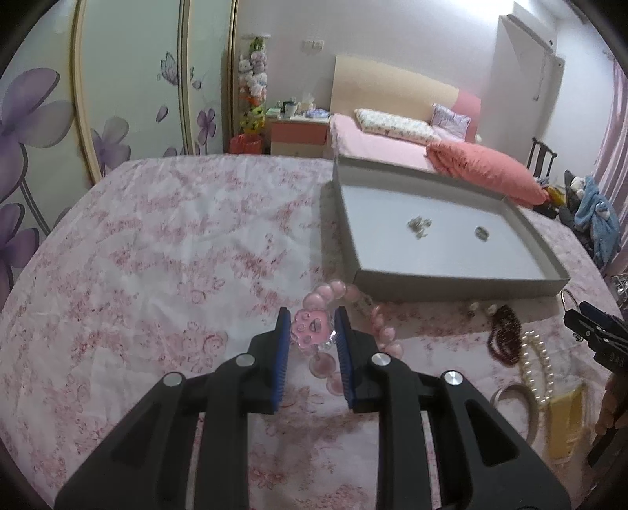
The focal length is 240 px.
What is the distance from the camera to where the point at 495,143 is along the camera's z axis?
6.155ft

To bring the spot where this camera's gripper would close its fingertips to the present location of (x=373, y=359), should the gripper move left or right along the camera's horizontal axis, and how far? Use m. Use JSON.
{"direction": "right", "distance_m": 0.020}

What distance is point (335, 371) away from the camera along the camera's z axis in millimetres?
108

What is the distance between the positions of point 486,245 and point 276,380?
305mm

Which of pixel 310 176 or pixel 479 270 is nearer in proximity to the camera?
pixel 479 270

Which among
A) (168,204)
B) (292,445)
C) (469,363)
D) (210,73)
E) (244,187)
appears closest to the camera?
(292,445)

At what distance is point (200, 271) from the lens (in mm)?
184

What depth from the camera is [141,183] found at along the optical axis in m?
0.283

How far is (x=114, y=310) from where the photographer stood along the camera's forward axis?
14.2 cm

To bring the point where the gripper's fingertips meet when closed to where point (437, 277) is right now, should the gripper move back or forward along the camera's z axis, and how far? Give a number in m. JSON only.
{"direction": "forward", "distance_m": 0.030}

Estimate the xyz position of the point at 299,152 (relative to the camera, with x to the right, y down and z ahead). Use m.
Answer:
(-0.110, -0.821, 1.796)

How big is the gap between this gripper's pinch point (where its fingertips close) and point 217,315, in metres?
0.073

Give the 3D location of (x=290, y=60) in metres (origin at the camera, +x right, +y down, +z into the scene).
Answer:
(-0.190, -1.629, 1.510)

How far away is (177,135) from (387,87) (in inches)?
65.81

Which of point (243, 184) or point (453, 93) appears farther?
point (453, 93)

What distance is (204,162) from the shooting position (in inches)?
13.26

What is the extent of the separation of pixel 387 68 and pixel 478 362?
2.195m

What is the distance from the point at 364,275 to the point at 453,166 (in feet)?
4.209

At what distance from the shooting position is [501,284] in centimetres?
17.0

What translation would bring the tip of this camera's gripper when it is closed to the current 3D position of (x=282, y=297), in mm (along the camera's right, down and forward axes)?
(-23, -4, 46)

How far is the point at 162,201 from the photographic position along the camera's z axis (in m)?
0.251

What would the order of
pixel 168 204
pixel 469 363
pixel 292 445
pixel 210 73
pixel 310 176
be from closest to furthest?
pixel 292 445 < pixel 469 363 < pixel 168 204 < pixel 310 176 < pixel 210 73

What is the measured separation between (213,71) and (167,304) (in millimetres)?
1835

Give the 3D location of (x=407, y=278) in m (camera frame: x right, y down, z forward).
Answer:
(0.066, 0.016, 0.162)

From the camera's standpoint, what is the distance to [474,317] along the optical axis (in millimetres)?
177

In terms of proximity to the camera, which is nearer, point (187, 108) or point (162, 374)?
point (162, 374)

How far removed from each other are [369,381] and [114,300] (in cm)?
20.2
